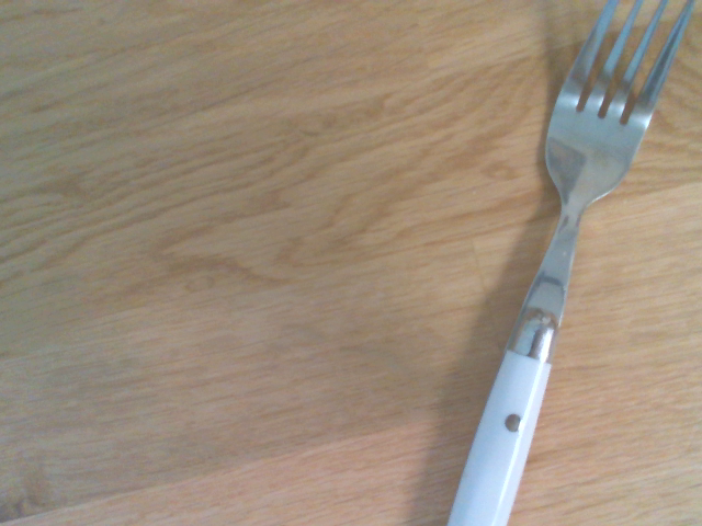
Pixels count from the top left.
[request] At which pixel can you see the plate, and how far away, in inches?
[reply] Not in frame
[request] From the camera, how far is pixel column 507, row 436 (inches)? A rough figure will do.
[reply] 7 inches
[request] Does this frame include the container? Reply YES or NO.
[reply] NO
